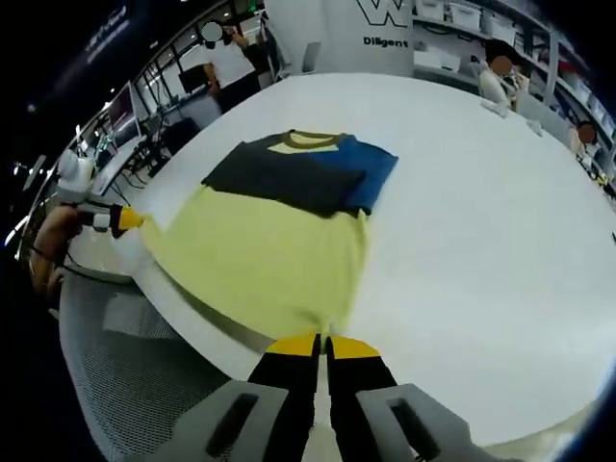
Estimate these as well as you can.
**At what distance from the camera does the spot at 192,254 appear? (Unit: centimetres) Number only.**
26

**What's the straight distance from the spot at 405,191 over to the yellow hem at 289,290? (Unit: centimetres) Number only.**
21

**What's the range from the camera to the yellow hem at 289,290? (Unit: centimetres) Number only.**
22

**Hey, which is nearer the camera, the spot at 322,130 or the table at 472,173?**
table at 472,173

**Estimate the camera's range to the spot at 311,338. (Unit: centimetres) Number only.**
10

